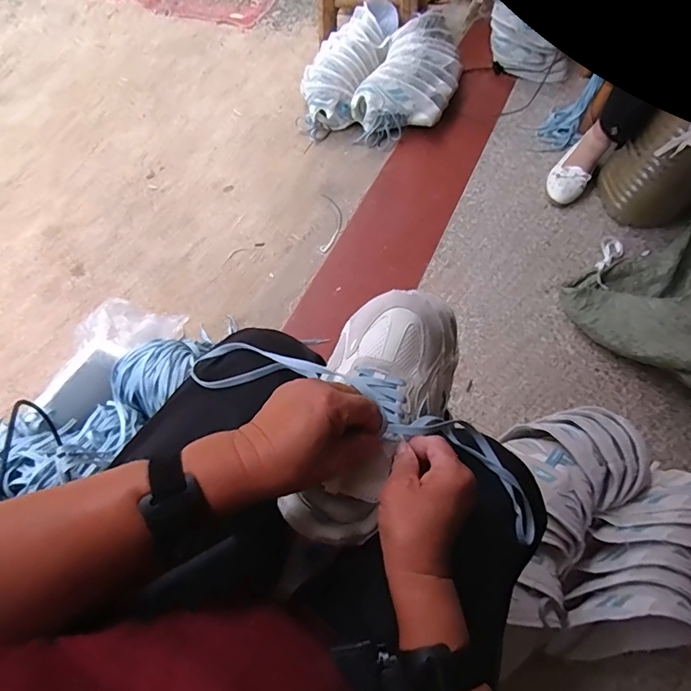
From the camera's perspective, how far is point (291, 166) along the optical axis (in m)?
1.22

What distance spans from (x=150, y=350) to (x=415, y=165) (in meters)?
0.79

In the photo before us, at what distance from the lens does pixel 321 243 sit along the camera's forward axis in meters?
1.07

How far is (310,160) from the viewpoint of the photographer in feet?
4.01

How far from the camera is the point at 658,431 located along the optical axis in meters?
0.90

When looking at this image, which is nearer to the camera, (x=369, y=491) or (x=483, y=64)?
(x=369, y=491)

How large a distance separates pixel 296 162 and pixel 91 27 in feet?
3.01

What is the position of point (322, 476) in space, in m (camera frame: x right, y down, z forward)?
(-0.017, 0.097, 0.342)

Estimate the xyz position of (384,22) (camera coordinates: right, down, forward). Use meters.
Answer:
(0.110, -0.902, 1.287)

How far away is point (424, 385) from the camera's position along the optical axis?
1.432ft

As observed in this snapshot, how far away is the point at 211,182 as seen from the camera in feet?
3.97

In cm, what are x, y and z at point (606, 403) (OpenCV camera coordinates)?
(53.2, 11.8, 93.0)

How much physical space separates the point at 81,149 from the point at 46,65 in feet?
1.36

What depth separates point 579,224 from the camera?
1.13 m

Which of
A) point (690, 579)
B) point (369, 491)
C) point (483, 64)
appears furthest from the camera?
point (483, 64)

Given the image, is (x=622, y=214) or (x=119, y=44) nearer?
(x=622, y=214)

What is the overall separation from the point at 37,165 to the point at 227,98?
0.55 m

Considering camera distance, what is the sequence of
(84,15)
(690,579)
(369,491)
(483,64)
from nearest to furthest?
(369,491) → (690,579) → (483,64) → (84,15)

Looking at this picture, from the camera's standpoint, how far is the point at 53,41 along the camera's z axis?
1.47 metres

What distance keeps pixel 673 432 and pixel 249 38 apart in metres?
1.61

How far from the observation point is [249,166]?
4.010 ft

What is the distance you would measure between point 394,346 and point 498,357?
595mm

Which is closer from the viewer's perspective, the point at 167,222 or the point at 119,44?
the point at 167,222
